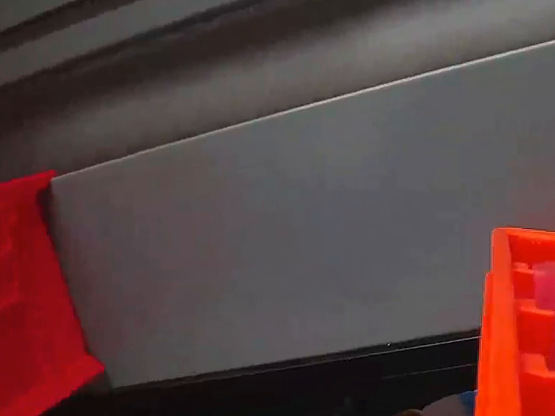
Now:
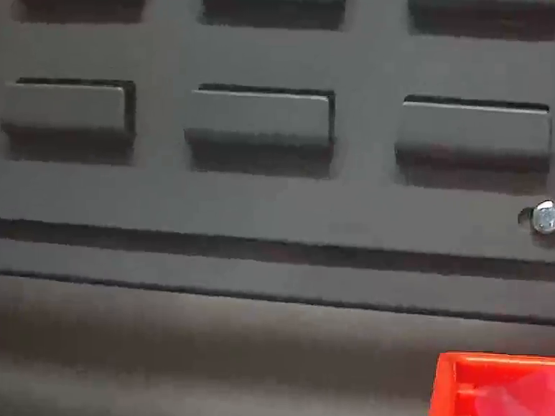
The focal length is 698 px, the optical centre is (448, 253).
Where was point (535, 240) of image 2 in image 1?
out of view
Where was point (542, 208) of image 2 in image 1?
out of view
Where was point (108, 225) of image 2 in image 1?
out of view
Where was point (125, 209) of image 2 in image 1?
out of view
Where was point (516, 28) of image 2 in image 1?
out of view
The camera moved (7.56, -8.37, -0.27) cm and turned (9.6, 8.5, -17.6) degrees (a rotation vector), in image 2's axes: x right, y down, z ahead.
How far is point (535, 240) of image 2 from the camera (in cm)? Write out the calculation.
Match in image 1: out of view, so can't triangulate
Depth by eye ~ 24.0 cm
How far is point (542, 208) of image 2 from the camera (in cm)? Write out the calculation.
Match in image 1: out of view, so can't triangulate
Depth by eye ~ 23.6 cm
